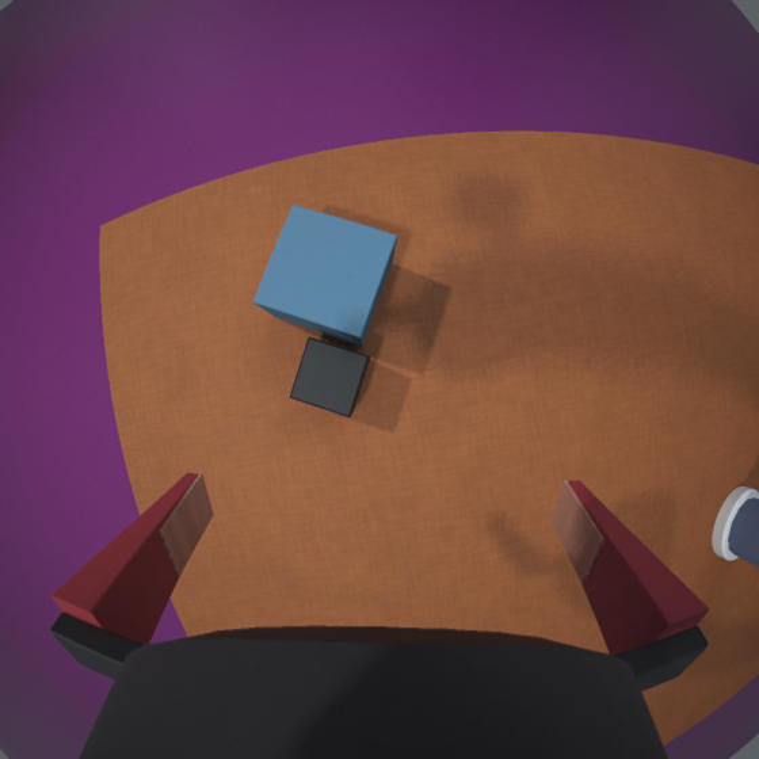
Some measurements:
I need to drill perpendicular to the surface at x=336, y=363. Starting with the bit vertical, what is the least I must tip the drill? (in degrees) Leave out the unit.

0

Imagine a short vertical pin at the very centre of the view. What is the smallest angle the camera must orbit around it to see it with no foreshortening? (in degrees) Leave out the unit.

89

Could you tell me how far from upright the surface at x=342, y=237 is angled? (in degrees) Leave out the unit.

90

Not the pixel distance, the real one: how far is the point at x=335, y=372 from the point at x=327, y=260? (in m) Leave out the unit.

0.070

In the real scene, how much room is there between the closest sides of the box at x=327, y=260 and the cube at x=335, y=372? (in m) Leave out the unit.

0.007

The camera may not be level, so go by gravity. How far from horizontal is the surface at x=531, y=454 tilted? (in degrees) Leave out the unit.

0

